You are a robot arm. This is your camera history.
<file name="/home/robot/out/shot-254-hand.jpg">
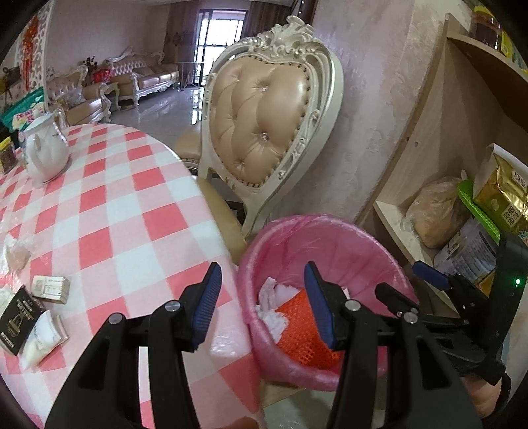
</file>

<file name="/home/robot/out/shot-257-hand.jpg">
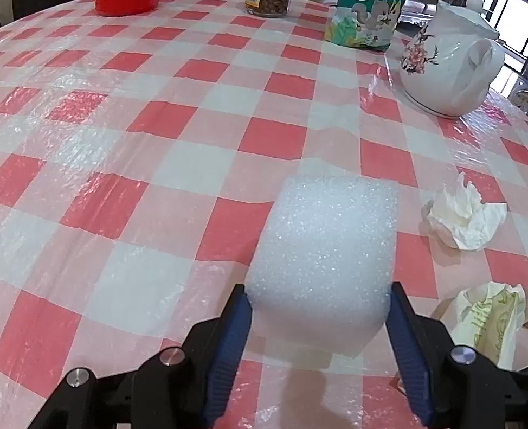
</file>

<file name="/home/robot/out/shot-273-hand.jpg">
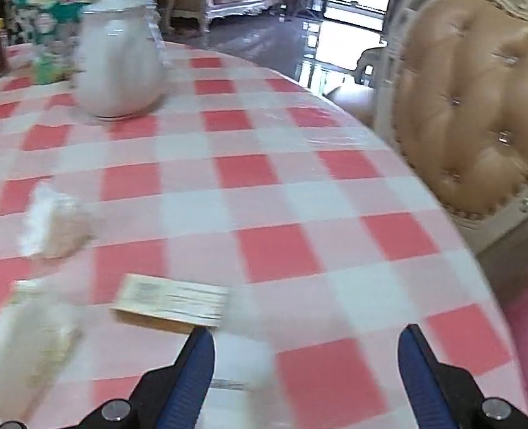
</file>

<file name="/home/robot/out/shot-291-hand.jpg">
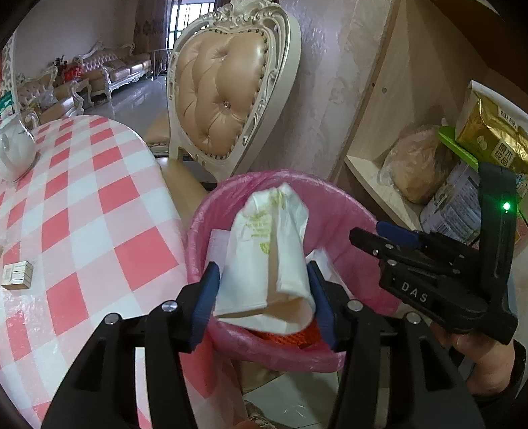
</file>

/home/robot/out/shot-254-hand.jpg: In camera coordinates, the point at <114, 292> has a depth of 0.17 meters.
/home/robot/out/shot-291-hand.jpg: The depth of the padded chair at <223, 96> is 0.42 meters.
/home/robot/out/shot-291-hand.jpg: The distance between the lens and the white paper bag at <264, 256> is 0.11 meters.
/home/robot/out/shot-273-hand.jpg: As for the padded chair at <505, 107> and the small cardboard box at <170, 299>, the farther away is the padded chair.
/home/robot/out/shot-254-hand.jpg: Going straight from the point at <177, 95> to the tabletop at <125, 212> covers 4.58 meters.
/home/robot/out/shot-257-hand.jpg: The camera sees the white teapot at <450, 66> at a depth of 0.32 meters.
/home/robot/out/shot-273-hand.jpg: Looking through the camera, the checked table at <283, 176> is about 0.38 meters away.
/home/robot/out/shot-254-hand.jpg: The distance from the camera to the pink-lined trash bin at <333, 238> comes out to 0.32 meters.
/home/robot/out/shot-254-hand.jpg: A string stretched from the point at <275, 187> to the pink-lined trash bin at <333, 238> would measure 0.22 meters.
